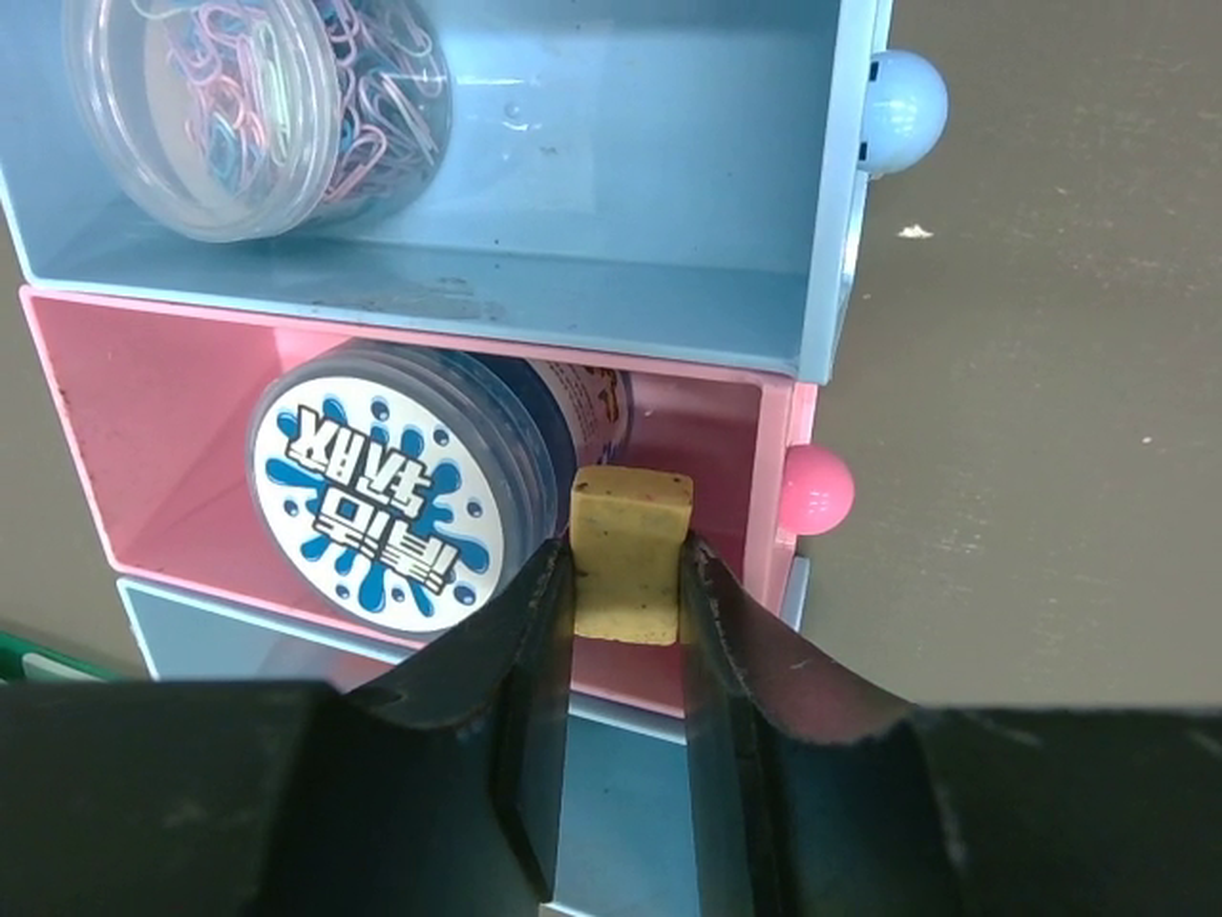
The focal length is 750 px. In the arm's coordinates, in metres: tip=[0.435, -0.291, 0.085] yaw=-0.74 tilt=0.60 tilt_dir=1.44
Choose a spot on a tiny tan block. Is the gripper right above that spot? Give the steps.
Tiny tan block: pixel (631, 516)
Spot straight below the gripper: (625, 555)
Error right in the picture: about 0.006 m
Error up in the picture: about 0.015 m
Picture right, in the arm's axes = (cos(yaw), sin(yaw)) = (cos(-0.74), sin(-0.74)) = (0.738, -0.674)
Picture up, in the arm's axes = (-sin(yaw), cos(yaw)) = (0.674, 0.738)
Move = error right * picture right + error up * picture up = 0.006 * (0.738, -0.674) + 0.015 * (0.674, 0.738) = (0.015, 0.007) m
Target = tip + move = (0.435, -0.291) + (0.015, 0.007) = (0.450, -0.284) m
Distance to move = sqrt(0.015^2 + 0.007^2) = 0.017 m
Lined up (within 0.02 m)? 0.017 < 0.02, so yes
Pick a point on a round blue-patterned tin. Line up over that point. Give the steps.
Round blue-patterned tin: pixel (409, 469)
Spot straight below the gripper: (625, 555)
Error right in the picture: about -0.039 m
Error up in the picture: about 0.019 m
Picture right, in the arm's axes = (cos(yaw), sin(yaw)) = (cos(-0.74), sin(-0.74)) = (0.738, -0.674)
Picture up, in the arm's axes = (-sin(yaw), cos(yaw)) = (0.674, 0.738)
Move = error right * picture right + error up * picture up = -0.039 * (0.738, -0.674) + 0.019 * (0.674, 0.738) = (-0.016, 0.040) m
Target = tip + move = (0.435, -0.291) + (-0.016, 0.040) = (0.419, -0.251) m
Distance to move = sqrt((-0.016)^2 + 0.040^2) = 0.043 m
Lined up before moving (within 0.02 m)? 0.043 >= 0.02, so no
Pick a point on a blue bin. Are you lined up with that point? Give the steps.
Blue bin: pixel (669, 211)
Spot straight below the gripper: (625, 555)
Error right in the picture: about -0.011 m, ignoring height (the point only appears right of the landing spot because of the viewpoint)
Error up in the picture: about 0.062 m
Picture right, in the arm's axes = (cos(yaw), sin(yaw)) = (cos(-0.74), sin(-0.74)) = (0.738, -0.674)
Picture up, in the arm's axes = (-sin(yaw), cos(yaw)) = (0.674, 0.738)
Move = error right * picture right + error up * picture up = -0.011 * (0.738, -0.674) + 0.062 * (0.674, 0.738) = (0.034, 0.053) m
Target = tip + move = (0.435, -0.291) + (0.034, 0.053) = (0.469, -0.238) m
Distance to move = sqrt(0.034^2 + 0.053^2) = 0.063 m
Lined up (within 0.02 m)? 0.063 >= 0.02, so no
